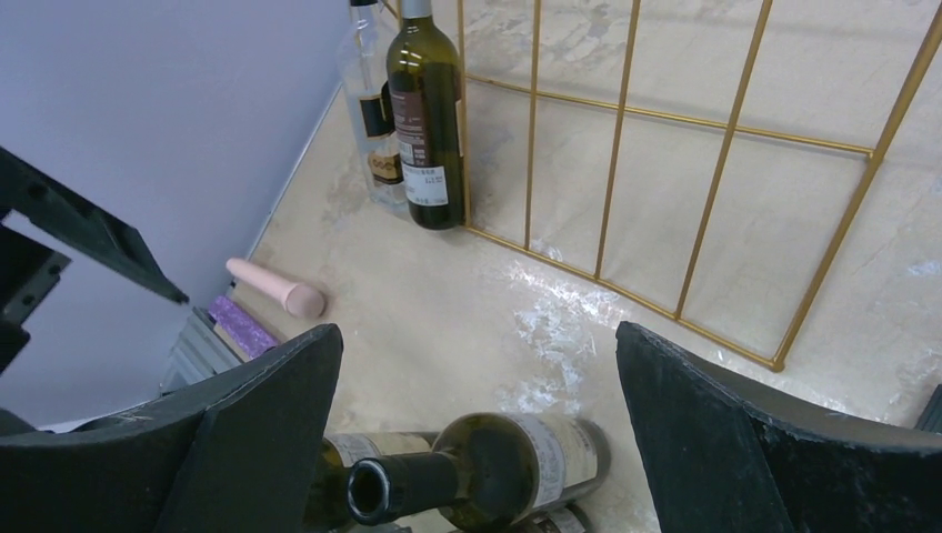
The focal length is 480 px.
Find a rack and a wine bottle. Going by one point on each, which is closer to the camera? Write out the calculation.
Rack: at (871, 154), depth ≈ 40.2 cm
Wine bottle: at (423, 63), depth ≈ 45.8 cm
Depths: 40.2 < 45.8
Closer to the camera: rack
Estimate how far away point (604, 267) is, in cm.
49.6
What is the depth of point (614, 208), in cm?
50.8
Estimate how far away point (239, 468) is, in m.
0.071
